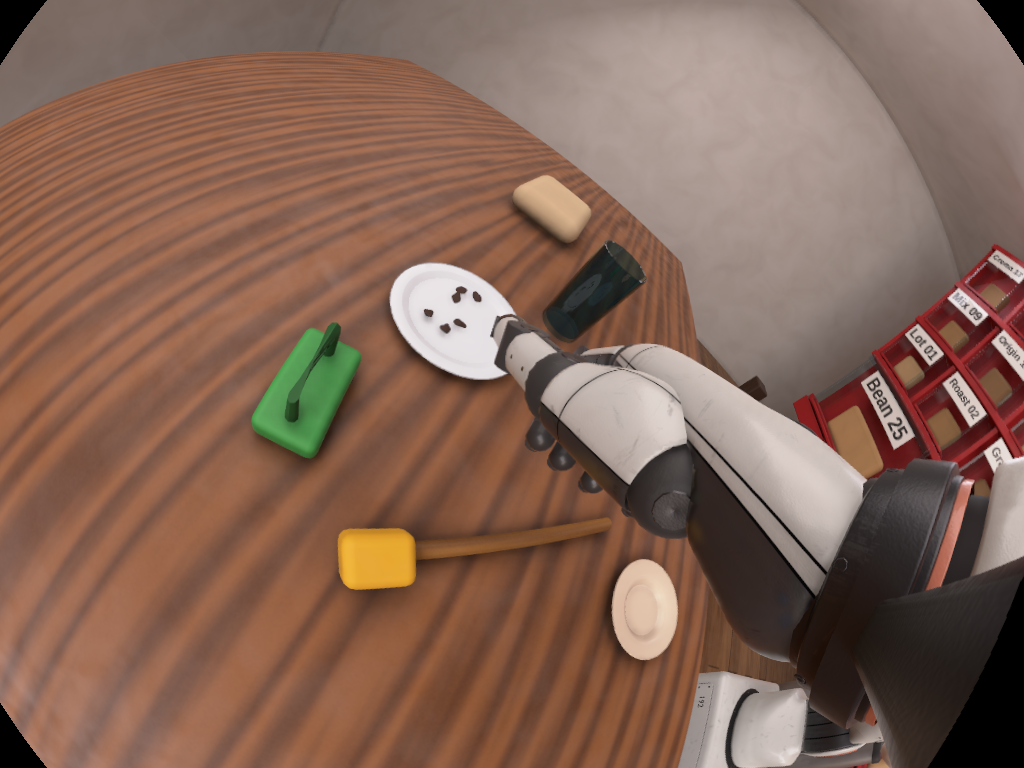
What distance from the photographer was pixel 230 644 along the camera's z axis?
14.6 centimetres

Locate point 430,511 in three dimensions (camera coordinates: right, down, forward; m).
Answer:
(-0.070, 0.109, 0.292)

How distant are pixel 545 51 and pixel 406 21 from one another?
1539 mm

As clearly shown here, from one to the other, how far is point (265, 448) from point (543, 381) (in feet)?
0.764

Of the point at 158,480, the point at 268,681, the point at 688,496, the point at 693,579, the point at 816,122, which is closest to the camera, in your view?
the point at 688,496

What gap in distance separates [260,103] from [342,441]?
0.728 metres

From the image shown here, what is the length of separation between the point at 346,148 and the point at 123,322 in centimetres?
48.7

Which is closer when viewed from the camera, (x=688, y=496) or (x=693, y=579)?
(x=688, y=496)

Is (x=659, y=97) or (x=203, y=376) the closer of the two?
(x=203, y=376)

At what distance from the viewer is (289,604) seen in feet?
0.619

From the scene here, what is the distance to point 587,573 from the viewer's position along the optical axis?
1.126ft

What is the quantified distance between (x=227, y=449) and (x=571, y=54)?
359.1 cm

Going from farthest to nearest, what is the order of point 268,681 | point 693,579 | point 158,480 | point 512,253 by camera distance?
point 512,253, point 693,579, point 158,480, point 268,681

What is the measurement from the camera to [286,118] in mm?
464

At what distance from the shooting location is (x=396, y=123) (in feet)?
2.194

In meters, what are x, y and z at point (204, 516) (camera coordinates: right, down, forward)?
(-0.220, 0.095, 0.182)

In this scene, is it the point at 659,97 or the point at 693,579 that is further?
the point at 659,97

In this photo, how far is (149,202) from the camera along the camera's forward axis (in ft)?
0.793

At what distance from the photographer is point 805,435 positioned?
7.3cm

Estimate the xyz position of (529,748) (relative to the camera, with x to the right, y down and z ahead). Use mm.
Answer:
(15, 319, 203)

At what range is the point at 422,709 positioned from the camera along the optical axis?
0.191m

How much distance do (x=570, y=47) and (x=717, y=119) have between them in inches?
55.29

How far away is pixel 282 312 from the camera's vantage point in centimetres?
30.2
